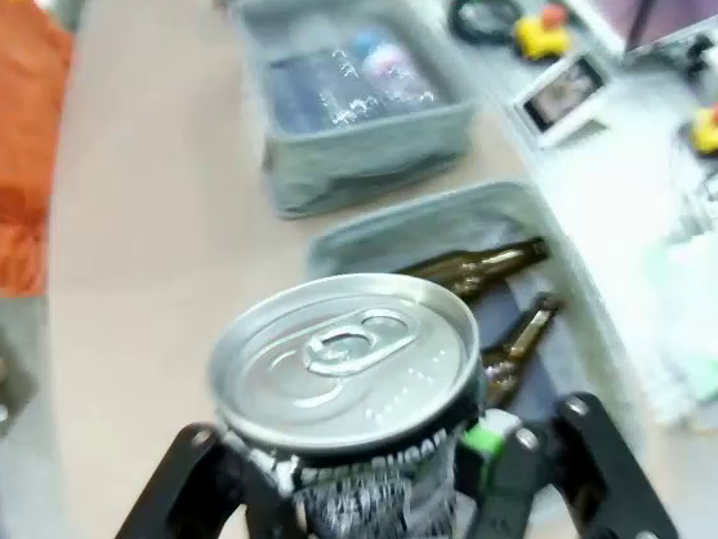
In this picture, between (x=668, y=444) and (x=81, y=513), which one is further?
(x=668, y=444)

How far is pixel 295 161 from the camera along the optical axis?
419 millimetres

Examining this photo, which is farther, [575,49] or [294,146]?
[575,49]

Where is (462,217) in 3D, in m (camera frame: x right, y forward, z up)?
(0.101, 0.449, 0.051)

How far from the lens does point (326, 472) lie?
0.093 m

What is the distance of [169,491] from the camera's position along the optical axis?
8.8 cm

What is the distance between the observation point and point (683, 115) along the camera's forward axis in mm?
686

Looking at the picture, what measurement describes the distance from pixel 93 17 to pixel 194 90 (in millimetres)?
431

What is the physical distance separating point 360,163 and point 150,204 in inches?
10.70

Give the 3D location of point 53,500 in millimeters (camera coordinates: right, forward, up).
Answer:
(-1005, 1168, -765)

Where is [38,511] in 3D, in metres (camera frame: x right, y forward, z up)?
(-1.079, 1.151, -0.817)

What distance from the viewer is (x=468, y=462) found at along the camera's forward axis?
103 mm

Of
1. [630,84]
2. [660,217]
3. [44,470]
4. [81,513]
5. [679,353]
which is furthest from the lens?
[44,470]

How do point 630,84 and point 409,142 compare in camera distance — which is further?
point 630,84

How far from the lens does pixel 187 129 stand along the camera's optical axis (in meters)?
0.573

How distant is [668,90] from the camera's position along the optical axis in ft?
2.336

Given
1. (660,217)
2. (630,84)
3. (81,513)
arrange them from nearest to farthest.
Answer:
(81,513)
(660,217)
(630,84)

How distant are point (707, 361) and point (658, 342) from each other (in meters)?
0.081

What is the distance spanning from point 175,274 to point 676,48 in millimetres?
965

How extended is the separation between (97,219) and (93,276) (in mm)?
81

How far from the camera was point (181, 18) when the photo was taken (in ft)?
2.287

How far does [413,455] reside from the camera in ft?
0.314

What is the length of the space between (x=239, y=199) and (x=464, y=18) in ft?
1.934
